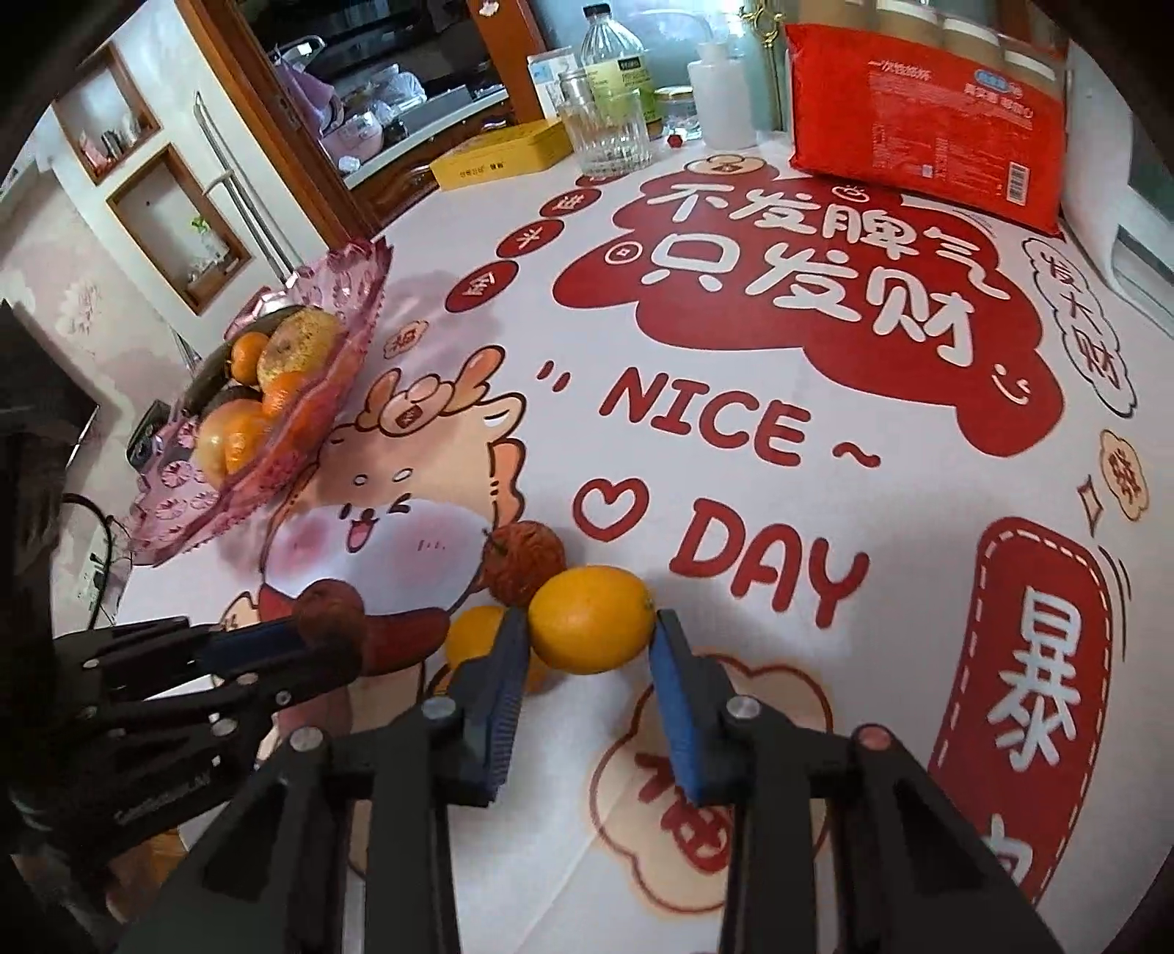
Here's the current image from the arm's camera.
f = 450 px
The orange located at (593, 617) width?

Probably around 3.3 centimetres.

